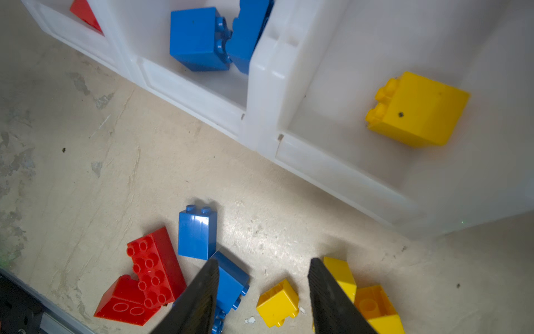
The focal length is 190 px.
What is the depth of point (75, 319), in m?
0.230
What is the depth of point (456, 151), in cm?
11.0
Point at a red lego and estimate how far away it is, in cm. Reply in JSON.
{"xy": [151, 251], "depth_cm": 18.1}
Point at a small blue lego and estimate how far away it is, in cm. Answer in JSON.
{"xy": [197, 226], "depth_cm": 17.3}
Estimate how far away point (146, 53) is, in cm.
14.7
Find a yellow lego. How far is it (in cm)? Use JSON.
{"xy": [416, 114], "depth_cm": 11.6}
